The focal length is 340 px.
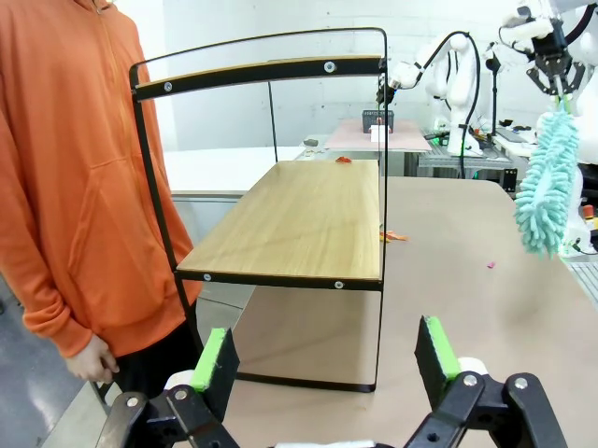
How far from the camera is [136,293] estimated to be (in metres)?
0.510

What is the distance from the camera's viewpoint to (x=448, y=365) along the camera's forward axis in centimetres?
9.9

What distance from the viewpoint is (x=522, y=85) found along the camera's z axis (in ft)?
9.102

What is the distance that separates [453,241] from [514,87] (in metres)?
3.259

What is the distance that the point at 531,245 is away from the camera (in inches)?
15.02

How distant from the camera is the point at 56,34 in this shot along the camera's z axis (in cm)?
34.4

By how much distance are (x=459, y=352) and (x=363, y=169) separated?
33.8 centimetres

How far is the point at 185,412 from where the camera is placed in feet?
0.290

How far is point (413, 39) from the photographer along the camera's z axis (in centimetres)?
284.2

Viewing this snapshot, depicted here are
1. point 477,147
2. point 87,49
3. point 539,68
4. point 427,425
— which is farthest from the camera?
point 477,147

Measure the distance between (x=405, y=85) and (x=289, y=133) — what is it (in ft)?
6.548

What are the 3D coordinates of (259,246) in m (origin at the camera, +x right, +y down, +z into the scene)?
(-0.042, 0.018, 0.353)

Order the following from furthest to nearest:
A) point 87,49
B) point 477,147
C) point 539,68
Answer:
point 477,147, point 539,68, point 87,49

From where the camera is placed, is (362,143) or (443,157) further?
(362,143)

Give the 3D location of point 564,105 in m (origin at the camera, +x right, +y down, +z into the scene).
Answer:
(0.491, -0.231, 0.456)

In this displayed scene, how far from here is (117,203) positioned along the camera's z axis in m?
0.469

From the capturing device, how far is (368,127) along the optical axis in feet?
7.164

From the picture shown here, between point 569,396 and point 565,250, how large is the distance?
2.131 ft

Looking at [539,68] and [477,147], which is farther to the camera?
[477,147]

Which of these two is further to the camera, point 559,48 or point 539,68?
point 539,68

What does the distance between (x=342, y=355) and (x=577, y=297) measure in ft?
1.417

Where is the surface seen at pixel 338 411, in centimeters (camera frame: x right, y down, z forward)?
(4.3, 20.2, 33.7)

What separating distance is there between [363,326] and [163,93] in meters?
0.383
